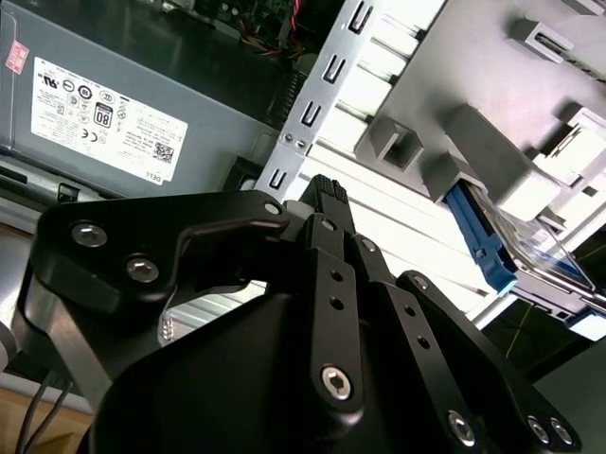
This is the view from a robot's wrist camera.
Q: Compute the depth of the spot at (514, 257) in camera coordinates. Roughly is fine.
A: 24 centimeters
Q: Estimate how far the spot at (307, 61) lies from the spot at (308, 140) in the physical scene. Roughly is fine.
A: 14 centimeters
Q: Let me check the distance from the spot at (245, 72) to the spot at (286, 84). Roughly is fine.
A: 3 centimeters
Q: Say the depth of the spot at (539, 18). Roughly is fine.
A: 28 centimeters
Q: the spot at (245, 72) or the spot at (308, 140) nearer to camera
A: the spot at (308, 140)
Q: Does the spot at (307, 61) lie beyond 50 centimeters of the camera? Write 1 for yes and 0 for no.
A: 0
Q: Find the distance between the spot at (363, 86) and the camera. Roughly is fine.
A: 33 centimeters
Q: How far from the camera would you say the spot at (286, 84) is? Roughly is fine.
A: 26 centimeters
